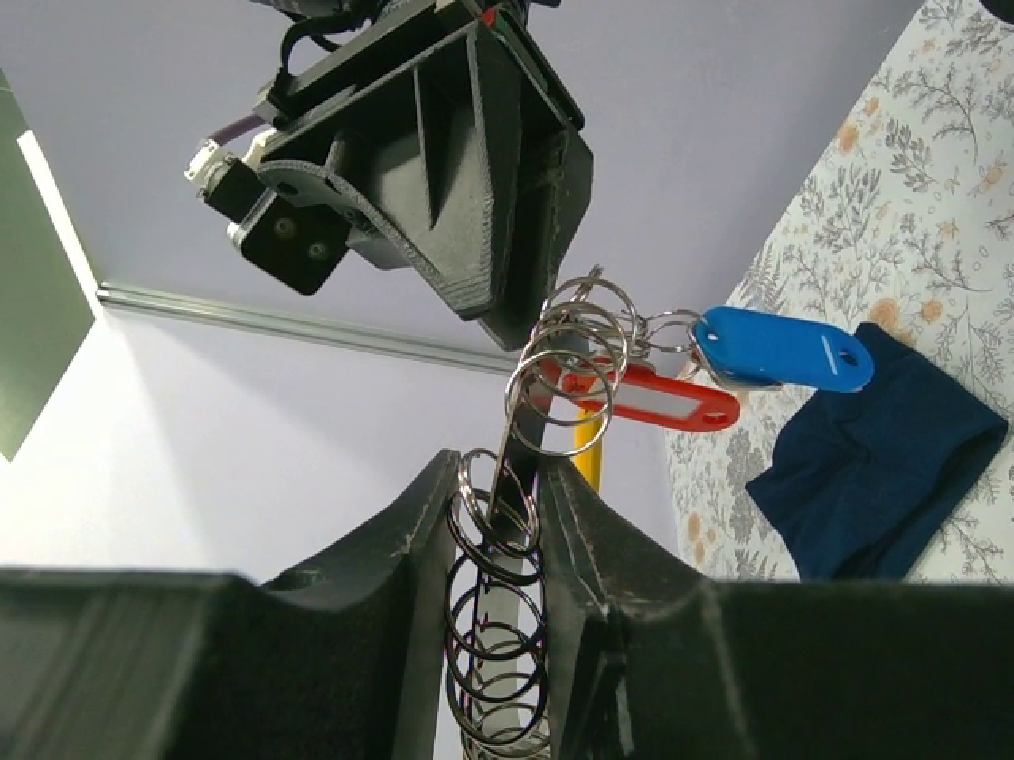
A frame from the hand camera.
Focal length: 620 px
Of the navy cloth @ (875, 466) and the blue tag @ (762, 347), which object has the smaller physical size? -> blue tag
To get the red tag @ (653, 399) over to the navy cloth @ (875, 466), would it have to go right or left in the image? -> right
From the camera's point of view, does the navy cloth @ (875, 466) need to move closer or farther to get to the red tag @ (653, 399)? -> closer
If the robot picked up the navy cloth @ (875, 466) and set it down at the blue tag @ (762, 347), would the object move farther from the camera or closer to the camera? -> closer
